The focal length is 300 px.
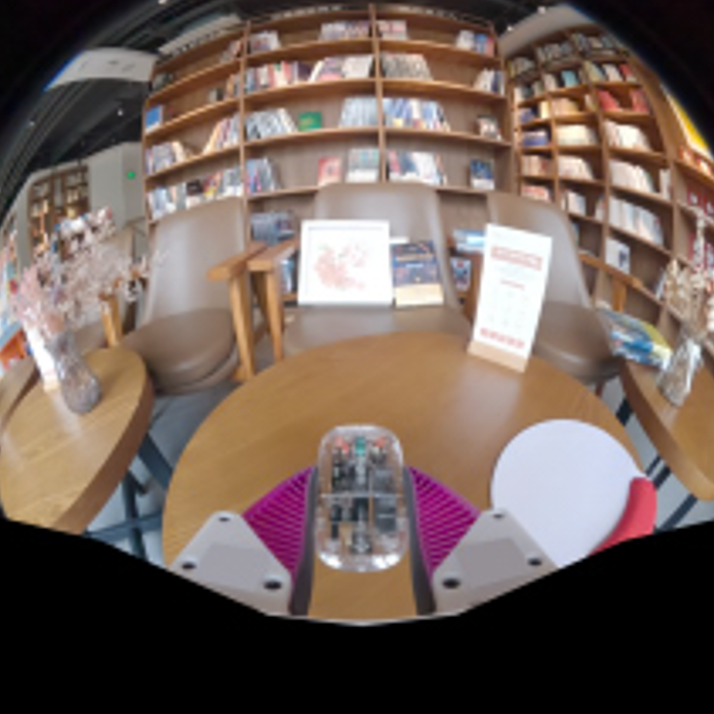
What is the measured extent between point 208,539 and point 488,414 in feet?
1.185

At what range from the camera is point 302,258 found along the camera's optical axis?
3.033 feet

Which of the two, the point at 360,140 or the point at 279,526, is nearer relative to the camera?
the point at 279,526

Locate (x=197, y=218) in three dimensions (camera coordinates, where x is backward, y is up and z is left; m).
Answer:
(-0.942, 0.542, 0.625)

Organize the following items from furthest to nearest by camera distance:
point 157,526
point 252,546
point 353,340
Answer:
point 157,526
point 353,340
point 252,546

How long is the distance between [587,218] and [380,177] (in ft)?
6.533

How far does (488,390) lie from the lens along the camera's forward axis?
0.399m

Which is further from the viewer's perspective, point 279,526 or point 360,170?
point 360,170

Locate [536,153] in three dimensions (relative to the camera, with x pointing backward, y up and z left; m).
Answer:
(-2.419, 2.485, -2.172)

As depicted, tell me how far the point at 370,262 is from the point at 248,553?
3.090 feet

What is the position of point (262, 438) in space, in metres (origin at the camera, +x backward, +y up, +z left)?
(-0.338, -0.098, 0.115)

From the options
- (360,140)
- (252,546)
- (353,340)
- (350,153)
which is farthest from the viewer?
(360,140)

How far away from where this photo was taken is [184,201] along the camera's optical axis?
161.4cm

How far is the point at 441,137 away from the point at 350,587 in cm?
215.6

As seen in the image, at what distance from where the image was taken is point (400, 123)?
1372mm

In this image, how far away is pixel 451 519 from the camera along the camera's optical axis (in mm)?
97

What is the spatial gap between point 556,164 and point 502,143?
136.0 centimetres

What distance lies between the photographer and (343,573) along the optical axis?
0.199 m

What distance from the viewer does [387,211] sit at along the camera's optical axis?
958 mm

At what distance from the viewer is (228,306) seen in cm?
101.2

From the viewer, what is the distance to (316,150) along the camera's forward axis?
5.522ft

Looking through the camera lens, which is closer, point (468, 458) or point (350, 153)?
point (468, 458)

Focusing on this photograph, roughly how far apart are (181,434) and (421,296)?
3.597 ft
